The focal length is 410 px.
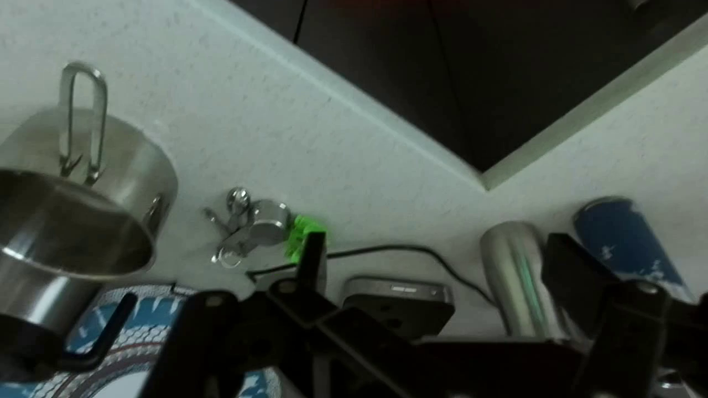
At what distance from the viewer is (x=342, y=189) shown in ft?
1.55

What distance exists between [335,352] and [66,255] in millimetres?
493

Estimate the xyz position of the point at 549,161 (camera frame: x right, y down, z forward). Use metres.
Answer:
(0.206, -0.042, 0.435)

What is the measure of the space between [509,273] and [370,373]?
0.46 metres

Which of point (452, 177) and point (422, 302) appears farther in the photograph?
point (422, 302)

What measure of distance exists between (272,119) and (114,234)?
0.853 feet

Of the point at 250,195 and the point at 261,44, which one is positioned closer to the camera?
the point at 261,44

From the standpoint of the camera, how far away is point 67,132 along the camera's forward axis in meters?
0.35

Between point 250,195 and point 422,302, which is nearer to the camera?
point 250,195

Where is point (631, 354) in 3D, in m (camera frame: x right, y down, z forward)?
(0.056, 0.031, 0.082)

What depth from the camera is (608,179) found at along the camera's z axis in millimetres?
453

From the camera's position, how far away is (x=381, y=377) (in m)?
0.08

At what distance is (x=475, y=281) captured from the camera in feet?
2.02

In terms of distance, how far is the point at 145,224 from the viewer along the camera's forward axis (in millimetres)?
395

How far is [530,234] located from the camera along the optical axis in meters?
0.52

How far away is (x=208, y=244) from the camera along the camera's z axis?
1.815 ft

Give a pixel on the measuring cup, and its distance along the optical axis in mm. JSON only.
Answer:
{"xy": [269, 224], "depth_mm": 490}

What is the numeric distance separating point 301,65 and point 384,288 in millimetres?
366
